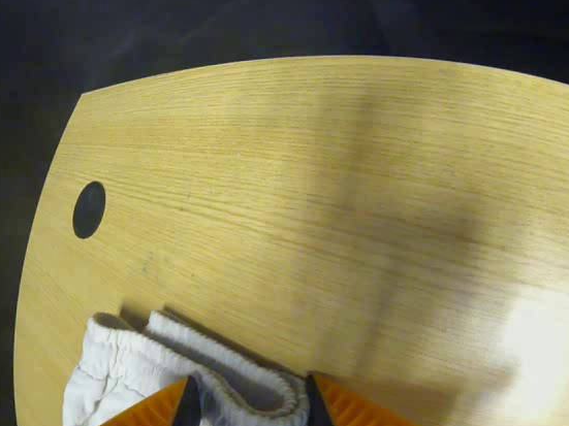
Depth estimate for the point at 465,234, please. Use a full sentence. The z-distance from the camera to the point at 465,234 is 13.6 centimetres.
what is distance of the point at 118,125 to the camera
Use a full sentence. Relative to the camera, the point at 118,125 sits at a depth of 29.0 centimetres.
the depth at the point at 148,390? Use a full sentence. Along the camera's viewing axis, the point at 148,390 is 14.5 centimetres out.
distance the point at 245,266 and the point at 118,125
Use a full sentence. The distance separating the point at 245,266 and the point at 118,125 is roughly 22.5 centimetres.
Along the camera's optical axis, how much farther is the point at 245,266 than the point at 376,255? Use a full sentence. The additional distance from the camera to the point at 245,266, beyond the point at 376,255, is 2.8 centimetres.
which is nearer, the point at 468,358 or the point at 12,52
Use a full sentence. In this photo, of the point at 468,358 and the point at 12,52, the one closer to the camera is the point at 468,358.
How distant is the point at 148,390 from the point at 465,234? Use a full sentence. Measured point to point, the point at 465,234 and the point at 148,390 are 18.5 centimetres apart.
